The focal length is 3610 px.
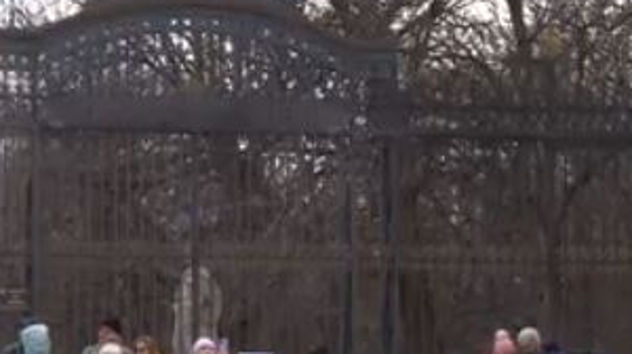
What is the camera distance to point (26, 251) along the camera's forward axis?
2923cm

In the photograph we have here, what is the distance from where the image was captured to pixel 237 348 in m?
30.3

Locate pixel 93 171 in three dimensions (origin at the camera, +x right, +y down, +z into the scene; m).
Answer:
(-1.82, -0.04, 29.63)

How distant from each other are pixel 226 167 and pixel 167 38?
3.84 feet

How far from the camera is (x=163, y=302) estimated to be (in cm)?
3006

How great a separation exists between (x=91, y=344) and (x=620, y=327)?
486 centimetres

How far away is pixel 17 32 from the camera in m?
29.5

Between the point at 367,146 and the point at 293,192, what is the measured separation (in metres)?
0.73

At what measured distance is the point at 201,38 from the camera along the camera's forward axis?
98.5 ft

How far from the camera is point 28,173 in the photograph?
96.2 ft

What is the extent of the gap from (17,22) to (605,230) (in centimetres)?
885

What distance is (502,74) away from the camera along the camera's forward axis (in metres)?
37.4

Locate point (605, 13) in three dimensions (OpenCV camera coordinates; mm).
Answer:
(3485, -1965, 43672)

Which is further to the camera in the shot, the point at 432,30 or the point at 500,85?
the point at 432,30

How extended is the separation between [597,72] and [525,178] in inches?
323

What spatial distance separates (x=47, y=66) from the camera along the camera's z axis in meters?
29.6

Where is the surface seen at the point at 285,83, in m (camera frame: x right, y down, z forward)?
(-0.25, -0.78, 30.08)

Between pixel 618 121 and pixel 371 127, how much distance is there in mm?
2271

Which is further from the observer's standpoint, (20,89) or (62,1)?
(62,1)

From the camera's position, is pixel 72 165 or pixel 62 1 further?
pixel 62 1

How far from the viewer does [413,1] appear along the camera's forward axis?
42.4 meters
